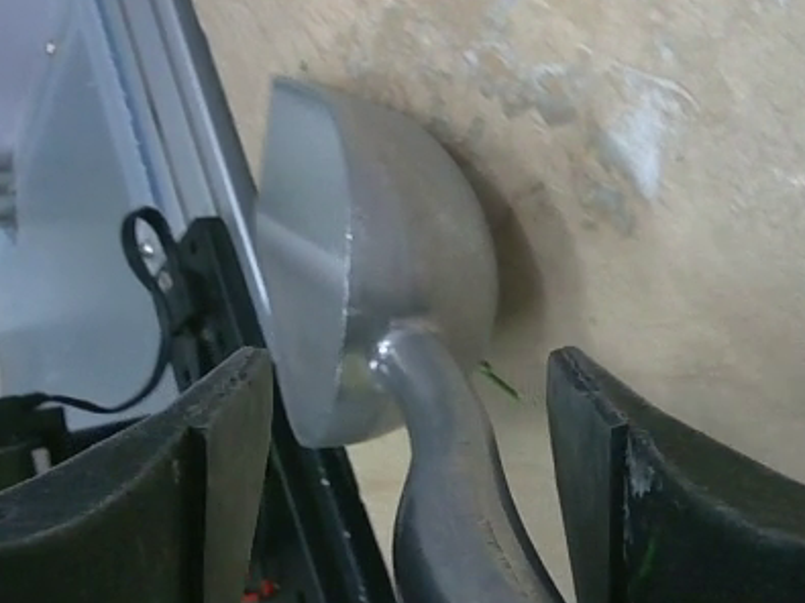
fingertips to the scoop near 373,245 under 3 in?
yes
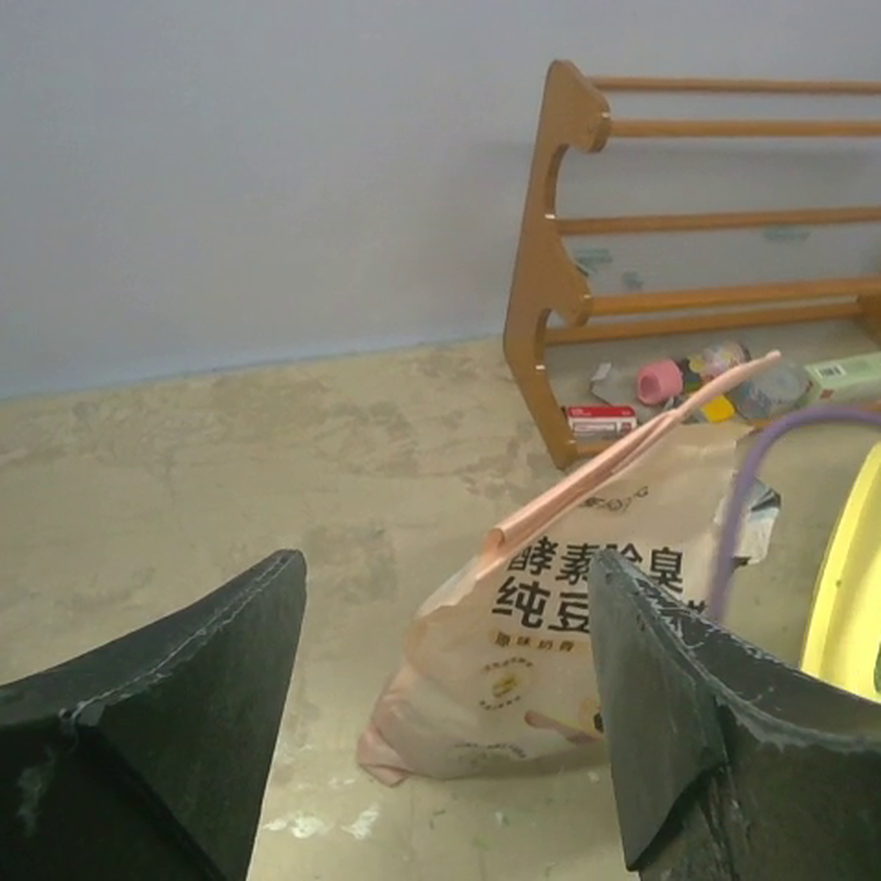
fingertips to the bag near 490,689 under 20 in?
yes
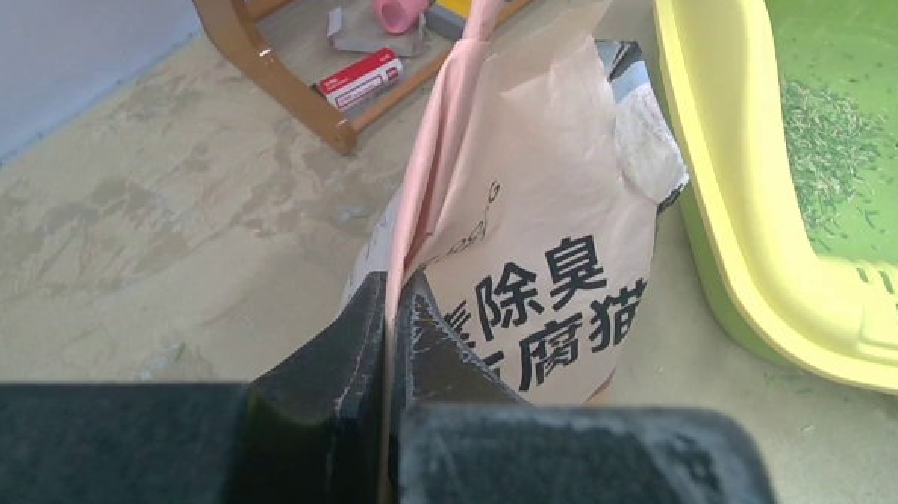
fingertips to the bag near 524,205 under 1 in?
no
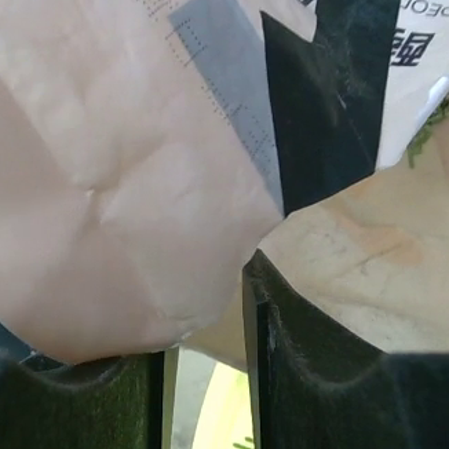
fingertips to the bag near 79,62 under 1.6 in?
no
